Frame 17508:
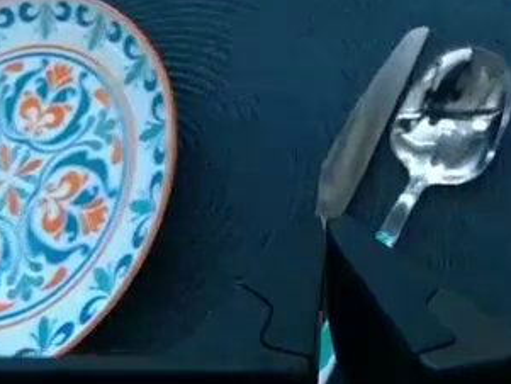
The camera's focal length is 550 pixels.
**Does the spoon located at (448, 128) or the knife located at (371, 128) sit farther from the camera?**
knife

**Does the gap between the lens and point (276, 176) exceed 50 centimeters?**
Nope

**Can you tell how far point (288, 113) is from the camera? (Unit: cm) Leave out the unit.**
26.0

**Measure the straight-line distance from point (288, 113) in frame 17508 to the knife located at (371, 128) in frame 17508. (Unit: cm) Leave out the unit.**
4.1

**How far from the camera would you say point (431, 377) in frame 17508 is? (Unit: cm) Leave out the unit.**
5.4

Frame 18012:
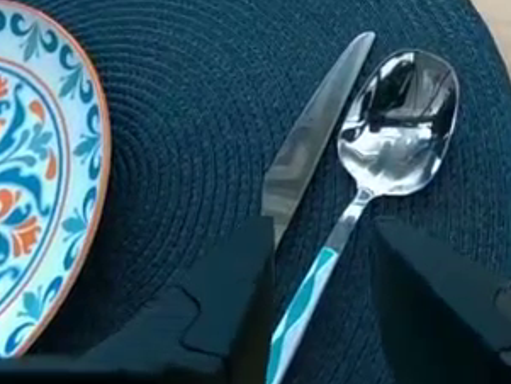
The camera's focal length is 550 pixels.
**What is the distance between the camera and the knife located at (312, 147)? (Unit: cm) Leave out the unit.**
23.1

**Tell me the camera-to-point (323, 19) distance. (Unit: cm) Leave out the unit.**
25.0

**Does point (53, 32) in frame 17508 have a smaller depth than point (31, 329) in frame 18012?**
Nope

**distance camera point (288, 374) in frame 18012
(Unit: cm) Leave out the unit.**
21.3

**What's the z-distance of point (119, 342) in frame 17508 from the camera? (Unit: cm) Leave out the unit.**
25.5

